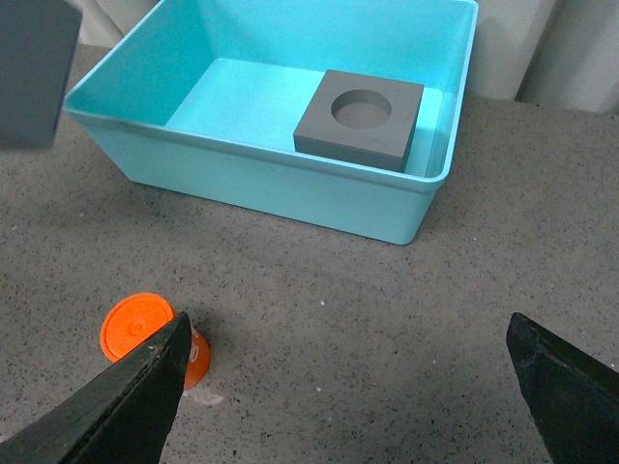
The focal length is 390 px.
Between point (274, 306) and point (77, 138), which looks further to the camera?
point (77, 138)

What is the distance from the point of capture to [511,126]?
41.3 cm

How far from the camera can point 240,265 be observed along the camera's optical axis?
13.39 inches

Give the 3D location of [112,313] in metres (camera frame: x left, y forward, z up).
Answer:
(0.122, 0.237, -0.048)

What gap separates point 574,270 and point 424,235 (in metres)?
0.125

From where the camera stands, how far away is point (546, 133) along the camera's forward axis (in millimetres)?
403

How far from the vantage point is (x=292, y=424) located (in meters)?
0.269

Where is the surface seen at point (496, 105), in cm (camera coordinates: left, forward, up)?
(-21.0, 43.1, 14.8)

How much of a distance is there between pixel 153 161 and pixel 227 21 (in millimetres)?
230

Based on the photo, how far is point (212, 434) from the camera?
269 millimetres

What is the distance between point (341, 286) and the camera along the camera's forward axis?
1.059 ft

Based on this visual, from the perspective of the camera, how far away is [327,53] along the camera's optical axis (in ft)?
1.491

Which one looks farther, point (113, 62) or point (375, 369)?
point (113, 62)

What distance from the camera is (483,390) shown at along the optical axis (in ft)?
0.896

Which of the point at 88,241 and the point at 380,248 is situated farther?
the point at 88,241

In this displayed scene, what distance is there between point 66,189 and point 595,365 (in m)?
0.460

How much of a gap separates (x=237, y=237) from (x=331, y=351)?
13.5 centimetres

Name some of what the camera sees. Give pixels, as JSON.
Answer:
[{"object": "cylinder", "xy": [145, 333]}]
